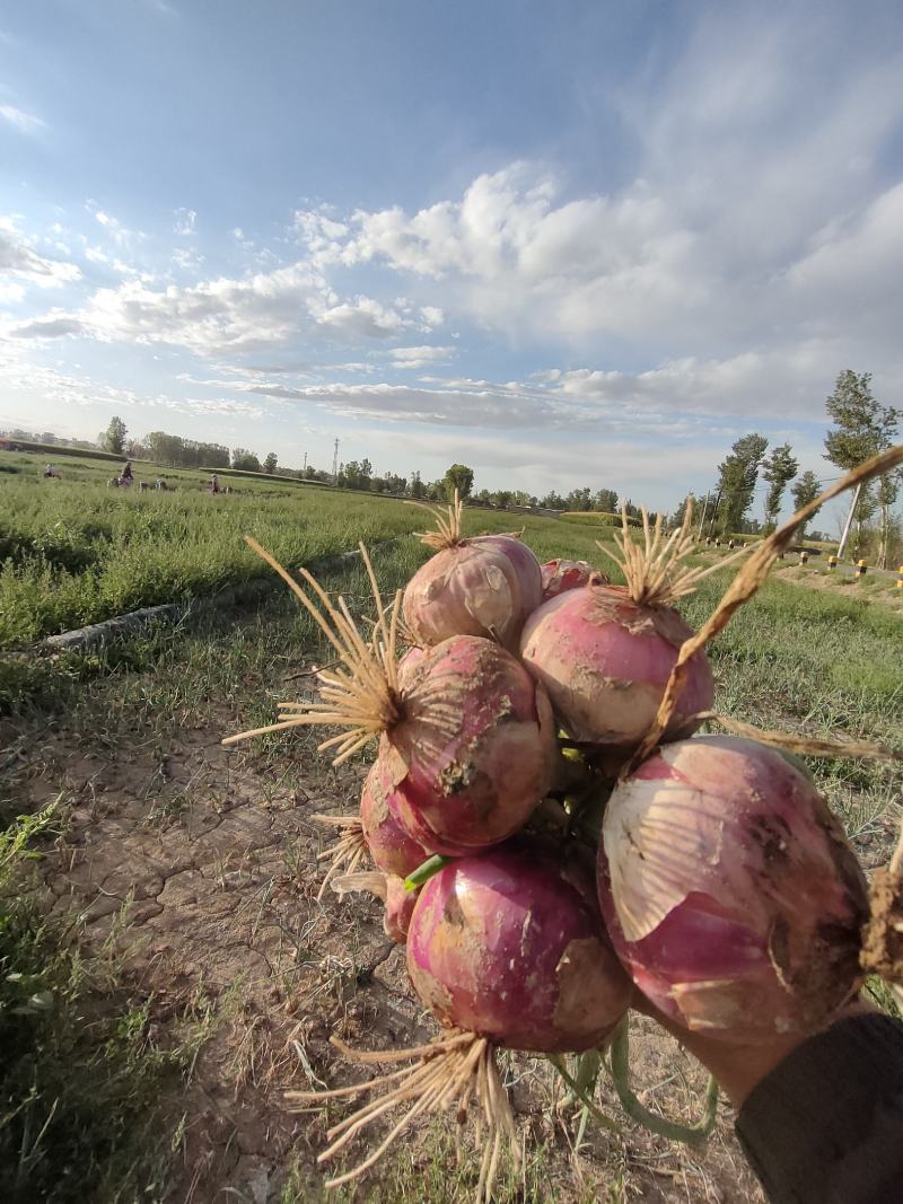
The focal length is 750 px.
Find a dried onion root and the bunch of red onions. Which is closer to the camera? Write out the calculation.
Dried onion root: at (342, 847), depth ~ 33.8 cm
Bunch of red onions: at (520, 877), depth ~ 24.1 cm
Comparison: 24.1 < 33.8
Closer: bunch of red onions
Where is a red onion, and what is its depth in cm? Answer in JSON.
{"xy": [731, 890], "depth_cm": 21.0}
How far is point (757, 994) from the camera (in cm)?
20.9
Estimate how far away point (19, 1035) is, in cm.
41.7
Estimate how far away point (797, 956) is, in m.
0.209
